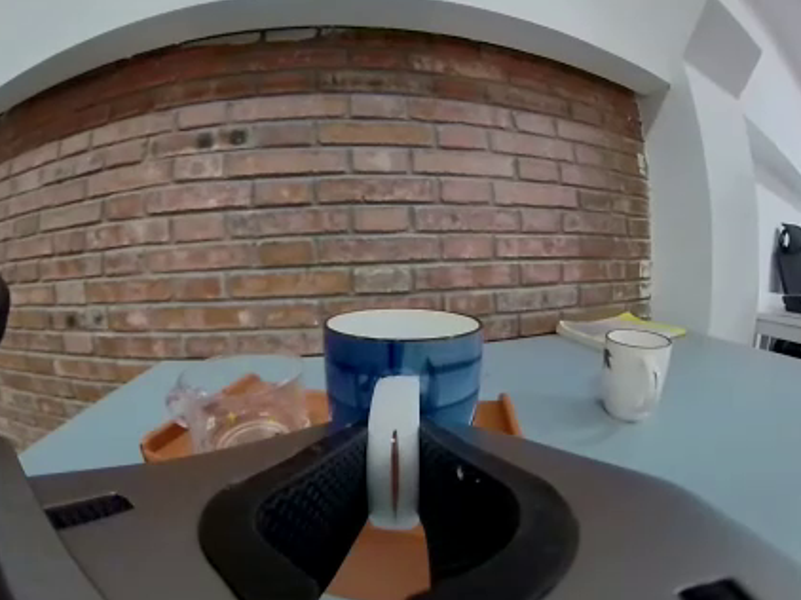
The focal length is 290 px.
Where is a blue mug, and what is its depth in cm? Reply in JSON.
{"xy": [367, 344], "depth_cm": 11.5}
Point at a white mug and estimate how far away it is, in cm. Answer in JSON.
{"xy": [636, 356], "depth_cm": 24.4}
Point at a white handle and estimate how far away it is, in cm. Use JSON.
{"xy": [391, 460], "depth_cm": 9.1}
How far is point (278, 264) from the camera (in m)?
0.517
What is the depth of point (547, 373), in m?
0.420
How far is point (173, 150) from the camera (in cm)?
46.3
